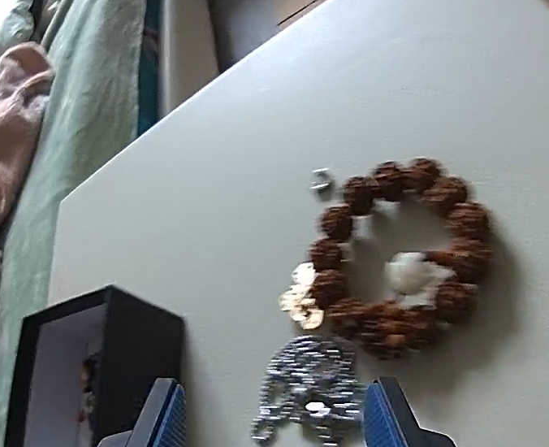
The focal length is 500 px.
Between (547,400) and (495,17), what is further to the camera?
(495,17)

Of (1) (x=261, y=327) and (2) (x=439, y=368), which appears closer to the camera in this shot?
(2) (x=439, y=368)

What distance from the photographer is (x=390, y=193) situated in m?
0.235

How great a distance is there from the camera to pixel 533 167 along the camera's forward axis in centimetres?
20.1

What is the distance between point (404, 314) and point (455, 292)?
0.89 inches

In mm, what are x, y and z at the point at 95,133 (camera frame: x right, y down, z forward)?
(-225, -116, 600)

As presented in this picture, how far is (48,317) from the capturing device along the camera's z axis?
30.5cm

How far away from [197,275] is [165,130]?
0.157m

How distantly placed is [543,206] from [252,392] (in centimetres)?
16.6

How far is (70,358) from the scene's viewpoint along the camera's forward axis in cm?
32.7

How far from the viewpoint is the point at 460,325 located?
0.637 ft

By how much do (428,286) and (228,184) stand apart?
6.65 inches

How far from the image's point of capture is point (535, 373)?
6.50 inches

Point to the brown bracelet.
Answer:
[403,259]

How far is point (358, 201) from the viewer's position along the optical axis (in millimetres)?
239

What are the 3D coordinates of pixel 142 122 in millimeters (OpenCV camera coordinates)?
(-201, -157, 742)

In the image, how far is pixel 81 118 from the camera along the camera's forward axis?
600 mm

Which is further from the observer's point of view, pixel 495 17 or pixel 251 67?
pixel 251 67
